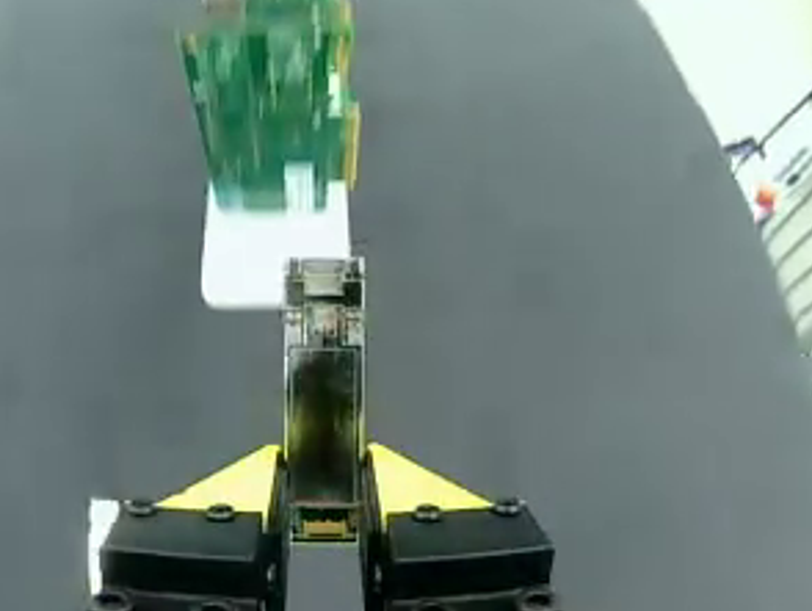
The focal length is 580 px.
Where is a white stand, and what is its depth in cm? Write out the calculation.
Location: (252, 244)
Opposite edges: (206, 250), (350, 244)
Apparent size = sqrt((350 - 206)**2 + (250 - 244)**2) = 144 px
Actual size ~ 8.0 cm
Distance = focal length * actual size / apparent size = 580 * 8.0 / 144 = 32.2 cm
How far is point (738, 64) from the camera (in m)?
1.705
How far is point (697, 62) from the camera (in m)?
1.682
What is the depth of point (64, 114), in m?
0.379
